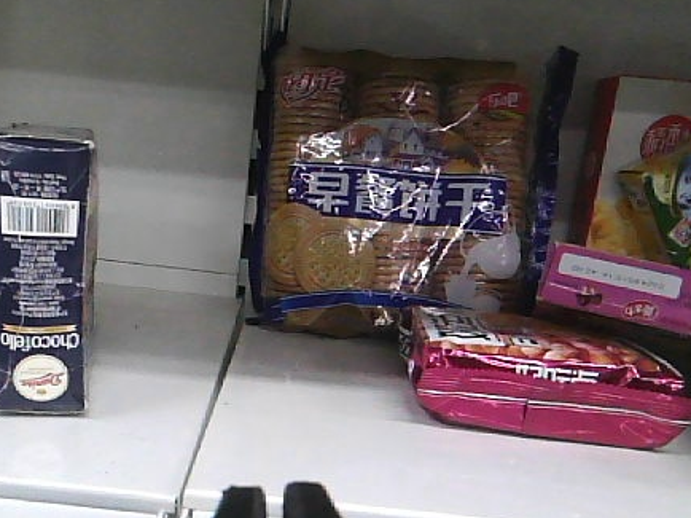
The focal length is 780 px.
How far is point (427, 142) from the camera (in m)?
0.505
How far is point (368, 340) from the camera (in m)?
0.523
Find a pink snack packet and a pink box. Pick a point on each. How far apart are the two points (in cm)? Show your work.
Pink snack packet: at (505, 372), depth ≈ 36.0 cm
Pink box: at (669, 298), depth ≈ 40.7 cm
Offset in the image plane ≈ 10.4 cm
Depth offset = 40.7 − 36.0 = 4.7 cm
Straight-line distance = √(offset in the image plane² + depth offset²) = √(10.4² + 4.7²) = 11.4 cm
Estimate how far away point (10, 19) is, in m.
0.570
